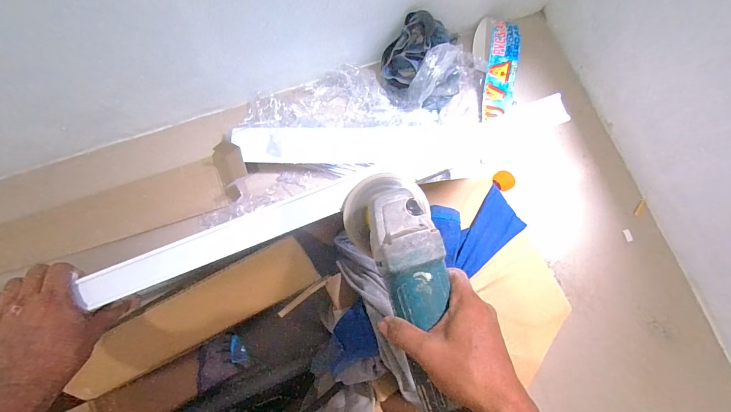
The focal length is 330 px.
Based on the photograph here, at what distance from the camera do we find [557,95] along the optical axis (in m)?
1.068

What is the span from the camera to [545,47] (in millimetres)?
1128

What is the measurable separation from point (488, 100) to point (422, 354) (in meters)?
0.939

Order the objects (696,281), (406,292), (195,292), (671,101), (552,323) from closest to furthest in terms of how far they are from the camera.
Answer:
(406,292) → (195,292) → (552,323) → (671,101) → (696,281)

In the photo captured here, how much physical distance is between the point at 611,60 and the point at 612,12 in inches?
4.88

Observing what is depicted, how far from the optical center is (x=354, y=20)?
948 mm

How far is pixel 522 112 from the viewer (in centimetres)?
103.9

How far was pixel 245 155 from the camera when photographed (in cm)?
93.1

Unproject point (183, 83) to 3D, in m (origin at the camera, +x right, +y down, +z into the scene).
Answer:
(-0.516, -0.345, 0.946)

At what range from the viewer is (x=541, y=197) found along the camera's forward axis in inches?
39.51

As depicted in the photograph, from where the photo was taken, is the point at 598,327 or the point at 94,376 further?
the point at 598,327

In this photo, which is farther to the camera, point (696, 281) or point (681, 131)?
point (696, 281)

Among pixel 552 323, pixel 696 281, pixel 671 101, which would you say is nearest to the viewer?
pixel 552 323

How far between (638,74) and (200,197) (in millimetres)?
1271

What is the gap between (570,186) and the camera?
99.6cm

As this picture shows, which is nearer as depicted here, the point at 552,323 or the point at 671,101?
the point at 552,323

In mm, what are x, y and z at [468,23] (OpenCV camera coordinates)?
(322, -571, 1047)

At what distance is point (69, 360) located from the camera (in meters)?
0.328

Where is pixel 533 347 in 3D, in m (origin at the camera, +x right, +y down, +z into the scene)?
(0.270, 0.226, 0.535)

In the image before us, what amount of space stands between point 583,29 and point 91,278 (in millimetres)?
1283

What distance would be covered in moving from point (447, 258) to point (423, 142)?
0.532 metres

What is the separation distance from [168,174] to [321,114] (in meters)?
0.495

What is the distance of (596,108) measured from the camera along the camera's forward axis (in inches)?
40.46
